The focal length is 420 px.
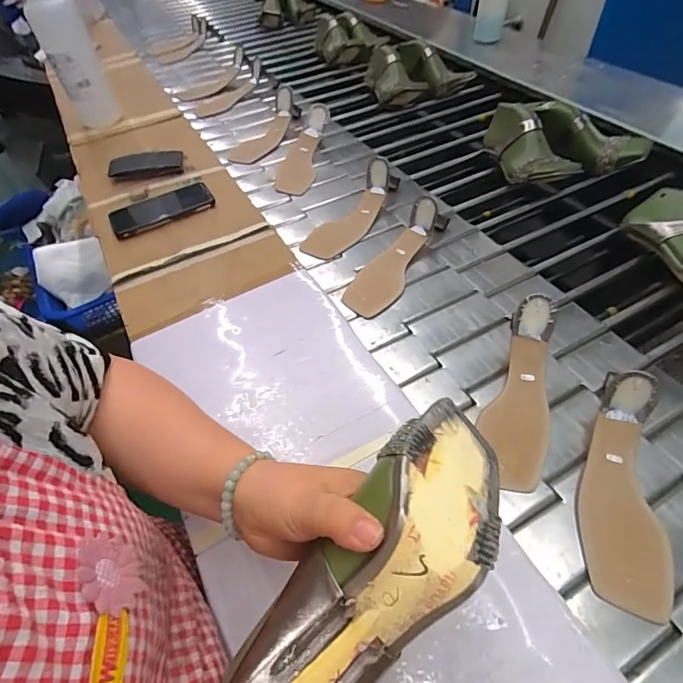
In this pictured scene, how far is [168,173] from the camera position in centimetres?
76.6

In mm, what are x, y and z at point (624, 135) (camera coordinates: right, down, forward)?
(522, -380, 780)

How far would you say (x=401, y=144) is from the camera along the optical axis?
3.081 ft

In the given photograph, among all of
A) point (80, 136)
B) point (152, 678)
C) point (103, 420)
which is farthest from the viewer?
point (80, 136)

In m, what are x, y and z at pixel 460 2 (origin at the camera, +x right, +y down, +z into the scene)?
(0.435, -1.242, 1.548)

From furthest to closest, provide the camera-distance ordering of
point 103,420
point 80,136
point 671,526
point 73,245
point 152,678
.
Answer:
point 80,136 > point 73,245 > point 671,526 > point 103,420 > point 152,678

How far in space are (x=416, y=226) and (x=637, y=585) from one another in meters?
0.515

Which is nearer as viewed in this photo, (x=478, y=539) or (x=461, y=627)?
(x=478, y=539)

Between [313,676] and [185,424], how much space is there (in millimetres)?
189

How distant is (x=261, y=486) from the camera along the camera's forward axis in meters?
0.283

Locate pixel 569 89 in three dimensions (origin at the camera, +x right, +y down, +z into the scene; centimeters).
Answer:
(55.6, -61.4, 103.2)

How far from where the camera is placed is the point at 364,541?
0.747 ft

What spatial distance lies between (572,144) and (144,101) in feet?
3.685

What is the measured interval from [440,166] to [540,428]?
0.599m

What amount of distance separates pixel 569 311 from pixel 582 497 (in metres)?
0.268

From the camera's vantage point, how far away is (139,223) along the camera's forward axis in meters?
0.671

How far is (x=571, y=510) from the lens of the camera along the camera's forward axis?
0.418 m

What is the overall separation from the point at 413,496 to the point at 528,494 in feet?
0.841

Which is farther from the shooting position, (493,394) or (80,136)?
(80,136)

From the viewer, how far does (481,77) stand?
102.3 centimetres

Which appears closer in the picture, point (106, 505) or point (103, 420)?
point (106, 505)

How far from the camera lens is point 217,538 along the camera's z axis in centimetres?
37.8

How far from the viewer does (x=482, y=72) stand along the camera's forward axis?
102.6cm
